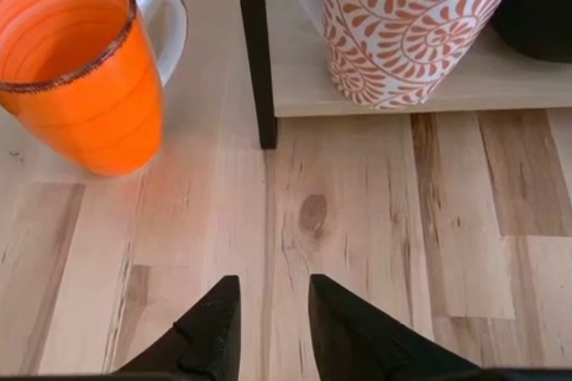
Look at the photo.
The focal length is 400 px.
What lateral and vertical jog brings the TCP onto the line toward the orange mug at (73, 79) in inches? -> 3.4 in left, 2.1 in up
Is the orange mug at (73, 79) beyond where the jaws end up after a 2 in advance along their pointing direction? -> yes
